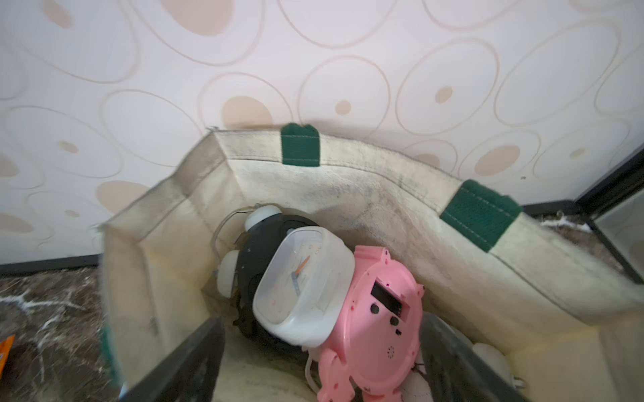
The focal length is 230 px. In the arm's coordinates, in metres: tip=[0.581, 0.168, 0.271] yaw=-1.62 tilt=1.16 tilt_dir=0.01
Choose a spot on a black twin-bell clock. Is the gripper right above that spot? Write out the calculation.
Black twin-bell clock: at (257, 250)
Spot straight below the gripper: (338, 359)
Gap right in the image ≈ -0.085 m
Gap up in the image ≈ 0.096 m
Image right, in the arm's axes = (cos(yaw), sin(yaw)) = (cos(-1.62), sin(-1.62)) = (-0.049, -0.999)
Image up, in the arm's axes = (-sin(yaw), cos(yaw)) = (0.999, -0.049)
Move = gap right · image right + gap up · image up = -0.085 · (-0.049, -0.999) + 0.096 · (0.999, -0.049) = (0.100, 0.080) m
Target = tip + move = (0.581, 0.168) + (0.100, 0.080) = (0.681, 0.248) m
Distance to move = √(0.100² + 0.080²) = 0.128 m
Lined up (within 0.02 m)? 0.128 ≥ 0.02, so no
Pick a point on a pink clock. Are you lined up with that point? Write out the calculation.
Pink clock: at (380, 313)
Spot straight below the gripper: (338, 359)
Gap right in the image ≈ 0.039 m
Gap up in the image ≈ 0.035 m
Image right, in the arm's axes = (cos(yaw), sin(yaw)) = (cos(-1.62), sin(-1.62)) = (-0.049, -0.999)
Image up, in the arm's axes = (-sin(yaw), cos(yaw)) = (0.999, -0.049)
Move = gap right · image right + gap up · image up = 0.039 · (-0.049, -0.999) + 0.035 · (0.999, -0.049) = (0.033, -0.041) m
Target = tip + move = (0.581, 0.168) + (0.033, -0.041) = (0.614, 0.127) m
Distance to move = √(0.033² + (-0.041)²) = 0.053 m
Lined up (within 0.02 m)? 0.053 ≥ 0.02, so no
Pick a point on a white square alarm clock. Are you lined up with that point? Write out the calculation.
White square alarm clock: at (303, 281)
Spot straight below the gripper: (338, 359)
Gap right in the image ≈ -0.024 m
Gap up in the image ≈ 0.047 m
Image right, in the arm's axes = (cos(yaw), sin(yaw)) = (cos(-1.62), sin(-1.62)) = (-0.049, -0.999)
Image up, in the arm's axes = (-sin(yaw), cos(yaw)) = (0.999, -0.049)
Move = gap right · image right + gap up · image up = -0.024 · (-0.049, -0.999) + 0.047 · (0.999, -0.049) = (0.048, 0.022) m
Target = tip + move = (0.581, 0.168) + (0.048, 0.022) = (0.629, 0.190) m
Distance to move = √(0.048² + 0.022²) = 0.053 m
Lined up (within 0.02 m)? 0.053 ≥ 0.02, so no
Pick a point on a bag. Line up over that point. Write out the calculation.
Bag: at (348, 181)
Spot straight below the gripper: (338, 359)
Gap right in the image ≈ 0.019 m
Gap up in the image ≈ 0.143 m
Image right, in the arm's axes = (cos(yaw), sin(yaw)) = (cos(-1.62), sin(-1.62)) = (-0.049, -0.999)
Image up, in the arm's axes = (-sin(yaw), cos(yaw)) = (0.999, -0.049)
Move = gap right · image right + gap up · image up = 0.019 · (-0.049, -0.999) + 0.143 · (0.999, -0.049) = (0.142, -0.026) m
Target = tip + move = (0.581, 0.168) + (0.142, -0.026) = (0.723, 0.142) m
Distance to move = √(0.142² + (-0.026)²) = 0.144 m
Lined up before the move (within 0.02 m)? 0.144 ≥ 0.02, so no
